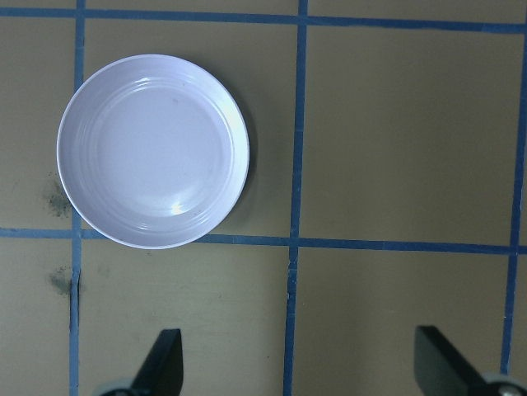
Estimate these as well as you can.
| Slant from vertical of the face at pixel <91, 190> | 56 degrees |
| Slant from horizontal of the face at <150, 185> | 1 degree |
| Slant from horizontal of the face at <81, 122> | 36 degrees |
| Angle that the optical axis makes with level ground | 87 degrees |
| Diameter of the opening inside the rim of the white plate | 187 mm |
